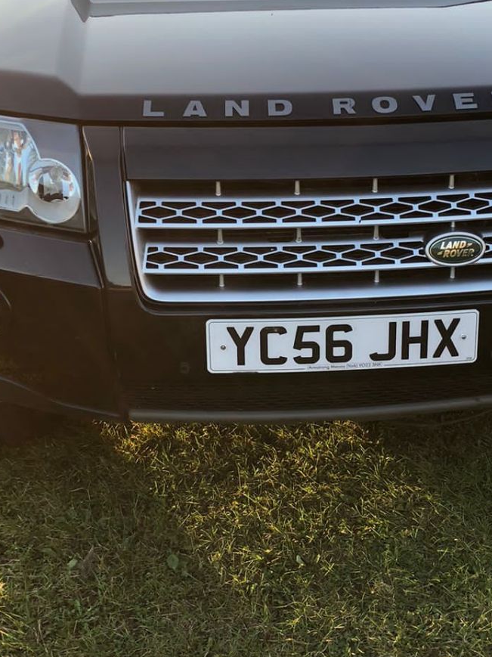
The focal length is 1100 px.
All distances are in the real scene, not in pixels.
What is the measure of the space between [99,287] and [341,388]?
22.1 inches

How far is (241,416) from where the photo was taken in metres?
2.43

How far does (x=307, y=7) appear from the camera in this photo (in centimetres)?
264

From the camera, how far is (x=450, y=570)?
2.55 meters

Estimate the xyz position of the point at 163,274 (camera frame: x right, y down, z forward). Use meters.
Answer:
(-0.17, -0.11, 2.31)

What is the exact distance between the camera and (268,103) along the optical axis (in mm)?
2254

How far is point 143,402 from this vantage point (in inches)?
96.1

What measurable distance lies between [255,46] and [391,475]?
120cm

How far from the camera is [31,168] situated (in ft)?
7.70

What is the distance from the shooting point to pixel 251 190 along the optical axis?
7.35ft

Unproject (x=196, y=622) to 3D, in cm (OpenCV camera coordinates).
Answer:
(-11, 64, 243)

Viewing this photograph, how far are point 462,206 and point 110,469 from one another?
4.10 ft

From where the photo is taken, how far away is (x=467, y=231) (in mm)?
2296

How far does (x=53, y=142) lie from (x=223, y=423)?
704 millimetres

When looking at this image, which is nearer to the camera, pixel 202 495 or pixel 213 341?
pixel 213 341

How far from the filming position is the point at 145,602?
2491mm

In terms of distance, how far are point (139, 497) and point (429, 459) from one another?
0.79 metres

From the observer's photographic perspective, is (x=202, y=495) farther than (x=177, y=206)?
Yes

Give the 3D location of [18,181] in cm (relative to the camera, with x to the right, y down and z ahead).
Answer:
(-48, -31, 237)

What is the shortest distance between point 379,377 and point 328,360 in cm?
13

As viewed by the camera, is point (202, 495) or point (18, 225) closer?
point (18, 225)
